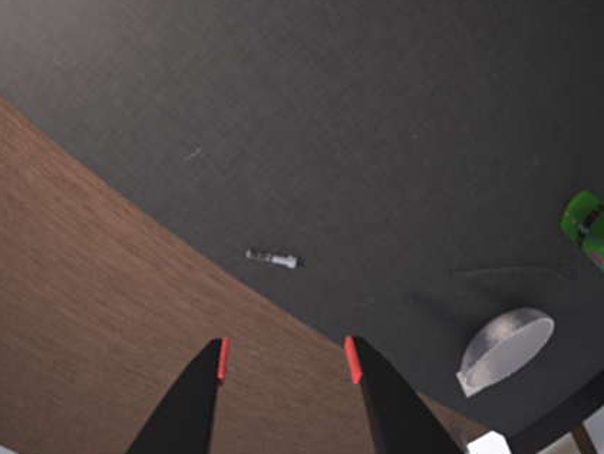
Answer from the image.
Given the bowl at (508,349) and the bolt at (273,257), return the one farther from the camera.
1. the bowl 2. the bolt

1

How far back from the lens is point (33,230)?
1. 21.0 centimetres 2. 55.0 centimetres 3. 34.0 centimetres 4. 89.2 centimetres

4

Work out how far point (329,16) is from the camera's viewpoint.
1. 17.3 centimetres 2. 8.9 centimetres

1

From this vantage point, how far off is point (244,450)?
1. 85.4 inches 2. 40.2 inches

1

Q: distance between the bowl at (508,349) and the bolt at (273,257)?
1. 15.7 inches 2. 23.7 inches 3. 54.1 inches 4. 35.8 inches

1

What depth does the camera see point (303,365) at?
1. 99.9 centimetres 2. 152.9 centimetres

2

